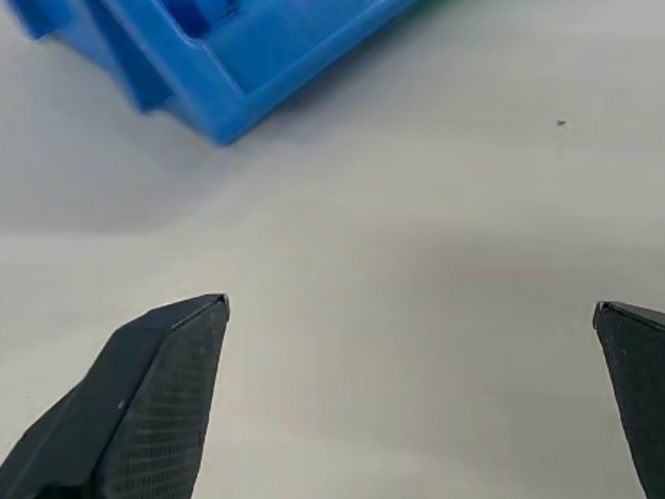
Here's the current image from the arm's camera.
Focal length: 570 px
> the depth at pixel 230,196 in m? Answer in a sentence.
The distance between the camera and pixel 230,196 comes out to 0.199 meters.
> Let me know the depth of pixel 129,476. Report lengths in m. Answer in a sentence.
The distance between the camera and pixel 129,476 comes out to 0.062 meters.
> In this image, which is closer: pixel 168,72 or pixel 178,330? Answer in a sentence.
Measured from the camera, the closer of pixel 168,72 and pixel 178,330 is pixel 178,330.
> please estimate depth for pixel 56,417
Report lengths in m. Answer in a sentence.
Pixel 56,417 lies at roughly 0.064 meters from the camera.
> Looking at this photo, what's the depth of pixel 639,384 in m? Answer in a sentence.
From where the picture was taken, pixel 639,384 is about 0.081 meters away.
> Find the depth of pixel 199,58. Report lengths in m. Answer in a sentence.
Looking through the camera, pixel 199,58 is about 0.184 meters away.
